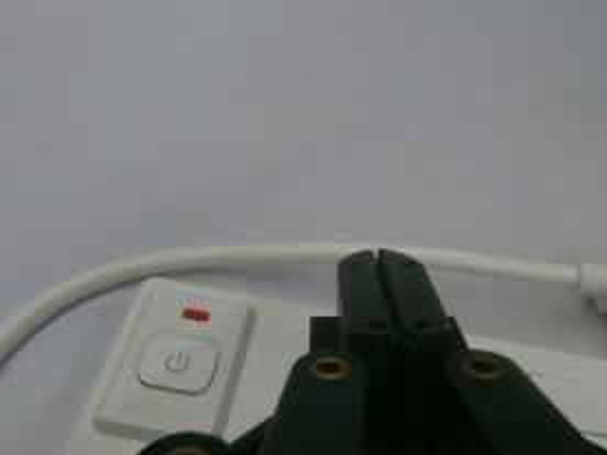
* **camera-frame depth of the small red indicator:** 4.9 inches
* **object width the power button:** 0.7 inches
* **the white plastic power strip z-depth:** 4.7 inches
